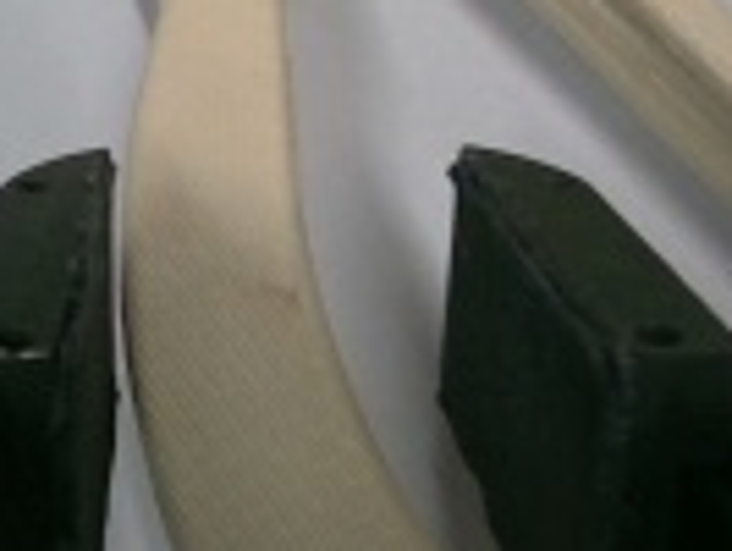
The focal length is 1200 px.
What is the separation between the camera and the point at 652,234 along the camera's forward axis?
4.83 inches

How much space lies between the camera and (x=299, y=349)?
8.7cm

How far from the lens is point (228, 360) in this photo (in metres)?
0.086

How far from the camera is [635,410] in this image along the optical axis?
2.81 inches

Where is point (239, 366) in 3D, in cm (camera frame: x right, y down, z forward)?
(-0.9, 0.6, 8.6)

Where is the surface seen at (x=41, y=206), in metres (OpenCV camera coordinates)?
(-0.024, -0.005, 0.086)

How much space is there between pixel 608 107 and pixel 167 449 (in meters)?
0.067

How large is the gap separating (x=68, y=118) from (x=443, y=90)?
0.041 metres

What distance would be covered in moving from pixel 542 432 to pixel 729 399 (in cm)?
1.3

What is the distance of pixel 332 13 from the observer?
13.3cm

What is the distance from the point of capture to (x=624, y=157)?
0.127 meters

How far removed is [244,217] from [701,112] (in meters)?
0.053

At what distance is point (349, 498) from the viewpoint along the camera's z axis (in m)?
0.081

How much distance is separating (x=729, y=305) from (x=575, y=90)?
27mm

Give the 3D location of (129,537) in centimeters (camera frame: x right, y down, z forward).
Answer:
(-1.9, 2.1, 9.7)

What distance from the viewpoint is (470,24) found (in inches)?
5.22

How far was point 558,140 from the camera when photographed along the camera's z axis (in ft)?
0.420

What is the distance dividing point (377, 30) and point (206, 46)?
0.120 ft
